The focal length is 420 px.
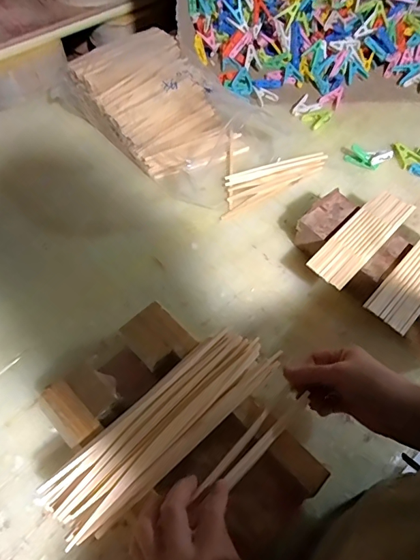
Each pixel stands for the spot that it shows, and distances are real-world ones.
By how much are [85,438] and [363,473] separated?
30.9cm

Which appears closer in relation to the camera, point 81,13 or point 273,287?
point 273,287

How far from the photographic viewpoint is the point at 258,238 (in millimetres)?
635

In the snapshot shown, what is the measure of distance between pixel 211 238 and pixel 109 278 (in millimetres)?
161

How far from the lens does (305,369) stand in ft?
1.440

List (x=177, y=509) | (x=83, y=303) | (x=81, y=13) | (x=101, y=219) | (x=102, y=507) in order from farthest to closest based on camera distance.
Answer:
(x=81, y=13)
(x=101, y=219)
(x=83, y=303)
(x=102, y=507)
(x=177, y=509)

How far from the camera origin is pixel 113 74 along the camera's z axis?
67.3cm

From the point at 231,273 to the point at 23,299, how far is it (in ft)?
0.962

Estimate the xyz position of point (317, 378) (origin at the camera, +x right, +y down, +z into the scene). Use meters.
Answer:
(0.109, 0.100, 0.430)

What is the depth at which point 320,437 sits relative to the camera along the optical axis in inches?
19.30

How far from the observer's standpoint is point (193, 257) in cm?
61.7

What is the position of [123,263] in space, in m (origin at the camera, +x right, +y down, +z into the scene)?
(-0.126, -0.023, 0.618)

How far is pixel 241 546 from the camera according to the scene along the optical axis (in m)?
0.428

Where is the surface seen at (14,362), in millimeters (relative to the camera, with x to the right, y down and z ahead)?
(-249, 105, 538)

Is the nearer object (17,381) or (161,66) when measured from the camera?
(17,381)

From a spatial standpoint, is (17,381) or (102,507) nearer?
(102,507)

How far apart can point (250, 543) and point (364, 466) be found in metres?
0.153

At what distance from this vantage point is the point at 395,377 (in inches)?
15.66

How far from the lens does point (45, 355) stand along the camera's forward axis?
546mm

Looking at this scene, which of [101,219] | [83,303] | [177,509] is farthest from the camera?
[101,219]

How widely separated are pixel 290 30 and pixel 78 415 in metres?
0.803

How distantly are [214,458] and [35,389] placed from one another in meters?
0.236

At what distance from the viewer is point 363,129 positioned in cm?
78.5
